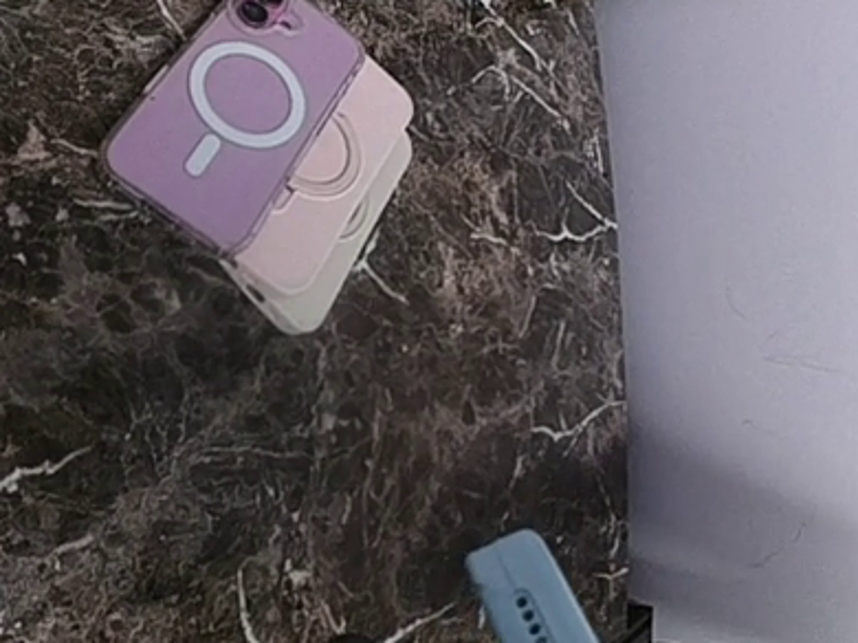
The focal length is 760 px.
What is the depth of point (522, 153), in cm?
57.3
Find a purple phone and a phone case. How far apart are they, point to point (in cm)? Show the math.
Purple phone: pixel (216, 135), depth: about 30.7 cm
Phone case: pixel (298, 234), depth: about 33.2 cm
Difference across the image: about 5.1 cm
Depth difference = 33.2 - 30.7 = 2.5 cm
Total distance = sqrt(difference across the image^2 + depth difference^2) = sqrt(5.1^2 + 2.5^2) = 5.7 cm
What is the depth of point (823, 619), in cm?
64.2
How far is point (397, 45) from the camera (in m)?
0.451
